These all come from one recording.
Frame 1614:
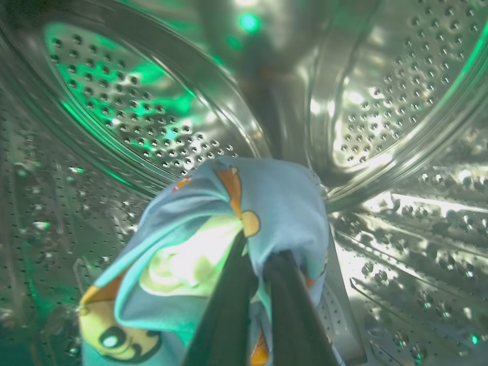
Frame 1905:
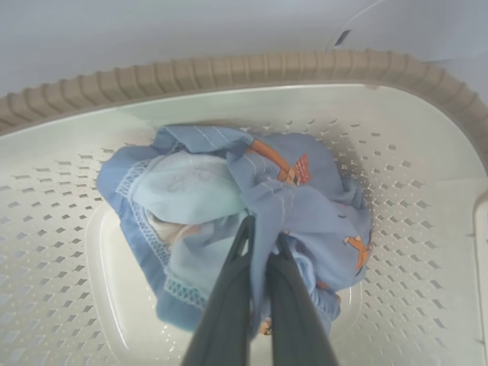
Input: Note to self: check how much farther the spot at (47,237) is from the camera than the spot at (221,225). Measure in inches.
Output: 3.3 inches
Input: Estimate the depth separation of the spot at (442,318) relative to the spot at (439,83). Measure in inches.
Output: 1.9 inches
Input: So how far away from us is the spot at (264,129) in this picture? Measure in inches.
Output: 5.1 inches
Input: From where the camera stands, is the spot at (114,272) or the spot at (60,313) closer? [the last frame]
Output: The spot at (60,313)
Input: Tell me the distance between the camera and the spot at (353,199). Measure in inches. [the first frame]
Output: 13.5 inches
